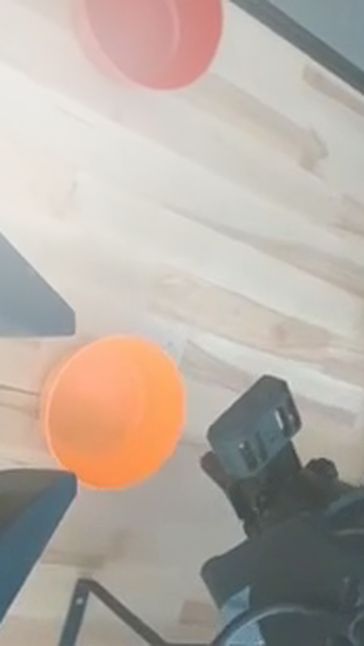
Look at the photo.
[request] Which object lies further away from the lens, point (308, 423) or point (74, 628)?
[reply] point (308, 423)
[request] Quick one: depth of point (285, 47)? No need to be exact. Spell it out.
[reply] sixty-three centimetres
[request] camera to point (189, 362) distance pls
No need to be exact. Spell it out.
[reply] sixty centimetres
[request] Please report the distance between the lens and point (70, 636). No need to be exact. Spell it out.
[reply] fifty-five centimetres
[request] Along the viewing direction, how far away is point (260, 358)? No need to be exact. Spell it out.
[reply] sixty-four centimetres
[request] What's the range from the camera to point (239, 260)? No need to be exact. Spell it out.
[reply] sixty-two centimetres
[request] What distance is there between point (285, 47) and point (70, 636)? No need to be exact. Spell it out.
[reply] fifty-five centimetres
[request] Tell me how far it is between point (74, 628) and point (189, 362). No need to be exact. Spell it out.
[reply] twenty-four centimetres
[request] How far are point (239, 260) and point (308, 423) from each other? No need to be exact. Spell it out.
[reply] nineteen centimetres
